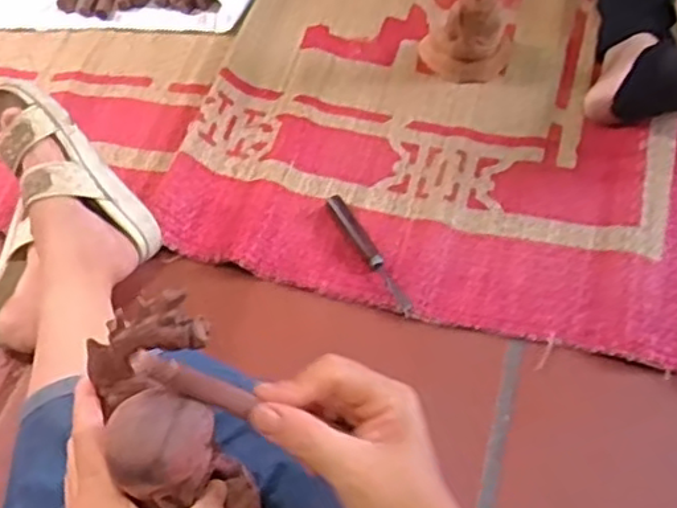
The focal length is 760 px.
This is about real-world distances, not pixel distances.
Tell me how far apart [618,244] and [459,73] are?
321mm

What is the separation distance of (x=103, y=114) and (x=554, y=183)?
1.949ft

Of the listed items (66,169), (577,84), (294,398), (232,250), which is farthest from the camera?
(577,84)

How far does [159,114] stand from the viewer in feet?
3.349

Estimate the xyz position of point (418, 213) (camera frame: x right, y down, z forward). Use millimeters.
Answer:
(95, -47, 920)

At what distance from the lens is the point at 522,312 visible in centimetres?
84.1

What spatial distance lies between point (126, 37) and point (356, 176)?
420mm

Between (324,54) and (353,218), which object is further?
(324,54)

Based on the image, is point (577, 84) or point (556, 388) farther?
point (577, 84)

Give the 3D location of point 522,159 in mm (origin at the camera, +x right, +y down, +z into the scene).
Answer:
(226, -115, 963)

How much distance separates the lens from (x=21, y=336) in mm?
779

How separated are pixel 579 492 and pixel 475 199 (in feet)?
1.158

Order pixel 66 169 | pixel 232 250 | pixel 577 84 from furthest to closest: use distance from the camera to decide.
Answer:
1. pixel 577 84
2. pixel 232 250
3. pixel 66 169

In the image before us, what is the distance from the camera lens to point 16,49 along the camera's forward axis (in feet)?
3.560

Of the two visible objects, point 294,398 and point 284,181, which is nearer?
point 294,398

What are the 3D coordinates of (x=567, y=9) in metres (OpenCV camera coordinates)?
(0.325, -0.346, 1.129)

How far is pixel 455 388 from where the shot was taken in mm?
790

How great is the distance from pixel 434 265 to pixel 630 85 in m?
0.341

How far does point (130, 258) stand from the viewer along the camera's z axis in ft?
2.572

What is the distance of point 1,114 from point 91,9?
1.349 feet

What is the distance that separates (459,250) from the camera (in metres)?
0.893

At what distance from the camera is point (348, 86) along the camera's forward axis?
1.043 metres

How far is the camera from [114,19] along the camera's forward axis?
1118 millimetres
